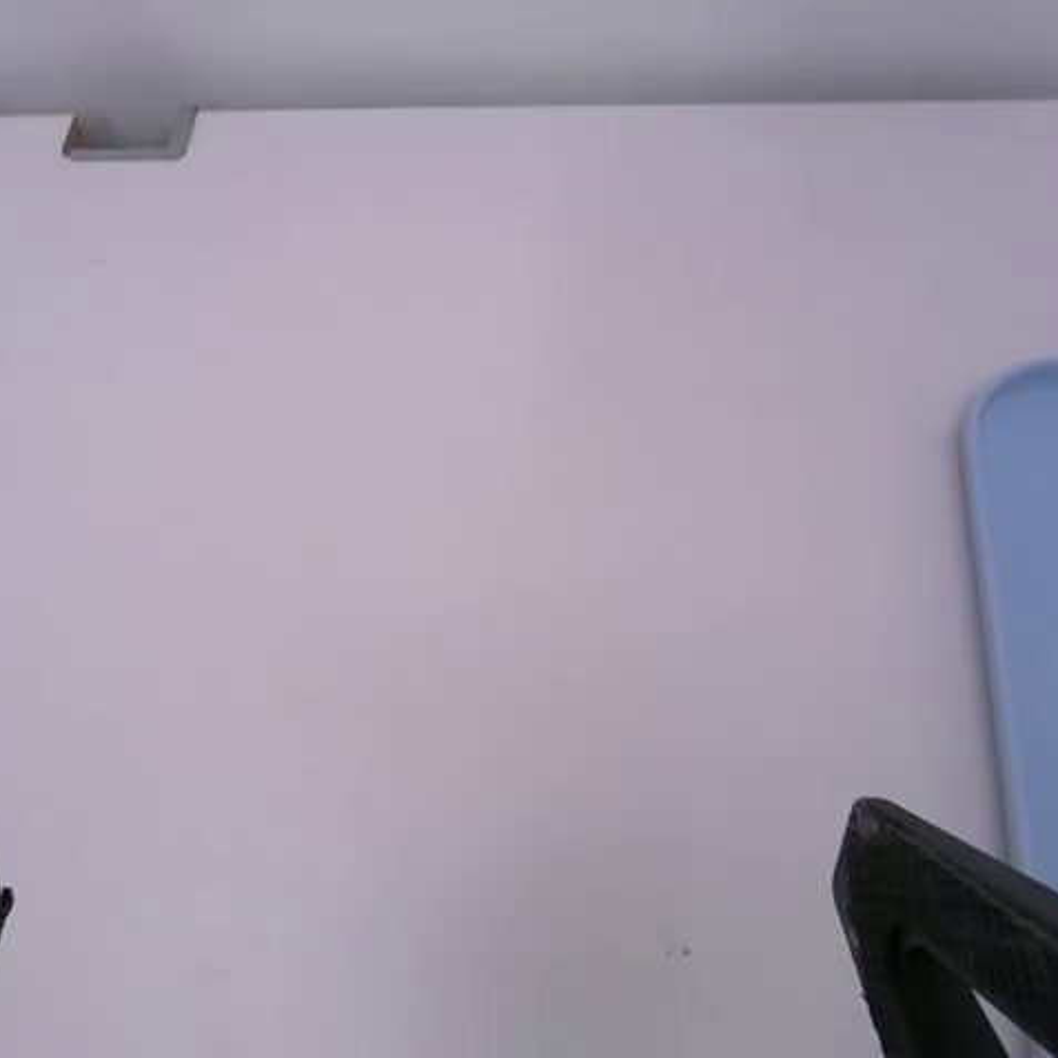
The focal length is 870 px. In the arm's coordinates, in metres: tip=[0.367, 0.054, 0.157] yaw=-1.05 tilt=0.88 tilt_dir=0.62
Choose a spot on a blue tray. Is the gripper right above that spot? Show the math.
Blue tray: at (1041, 435)
Spot straight below the gripper: (495, 901)
Gap right in the image: about 0.198 m
Gap up in the image: about 0.149 m
Image right, in the arm's axes = (cos(yaw), sin(yaw)) = (cos(-1.05), sin(-1.05)) = (0.498, -0.867)
Image up, in the arm's axes = (-sin(yaw), cos(yaw)) = (0.867, 0.498)
Move = gap right * image right + gap up * image up = 0.198 * (0.498, -0.867) + 0.149 * (0.867, 0.498) = (0.228, -0.097) m
Goal = tip + move = (0.367, 0.054) + (0.228, -0.097) = (0.595, -0.043) m
Length of the move = sqrt(0.228^2 + (-0.097)^2) = 0.248 m
Lined up (within 0.02 m)? 0.248 >= 0.02, so no
